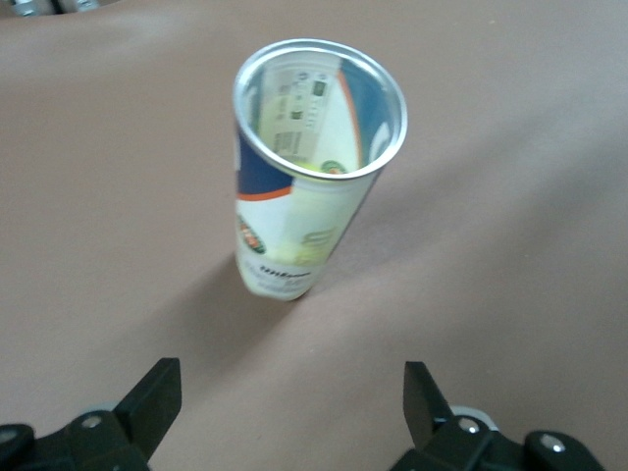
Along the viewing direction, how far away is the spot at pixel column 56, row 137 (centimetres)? It's about 35.9 cm away.
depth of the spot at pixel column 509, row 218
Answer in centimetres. Roughly 42.2 cm.
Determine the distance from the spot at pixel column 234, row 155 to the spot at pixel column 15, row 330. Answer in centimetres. That's roughly 23.5 cm.
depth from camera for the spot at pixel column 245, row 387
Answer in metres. Around 0.303 m.
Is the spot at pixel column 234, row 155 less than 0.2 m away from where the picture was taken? No
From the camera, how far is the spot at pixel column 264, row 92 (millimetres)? It's about 214 mm away.
